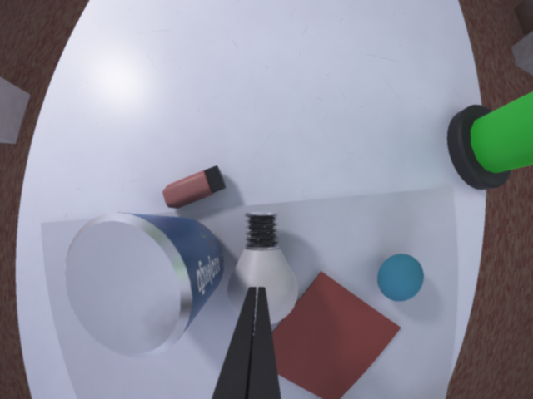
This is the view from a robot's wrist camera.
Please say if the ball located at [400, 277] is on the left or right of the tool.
Right
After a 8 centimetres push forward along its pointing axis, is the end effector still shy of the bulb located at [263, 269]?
No
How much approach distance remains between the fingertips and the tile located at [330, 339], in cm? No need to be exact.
Roughly 5 centimetres
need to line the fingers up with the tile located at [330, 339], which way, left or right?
Right
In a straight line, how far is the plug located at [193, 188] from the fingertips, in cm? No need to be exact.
Roughly 10 centimetres
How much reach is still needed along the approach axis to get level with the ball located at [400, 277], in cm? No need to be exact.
Roughly 4 centimetres
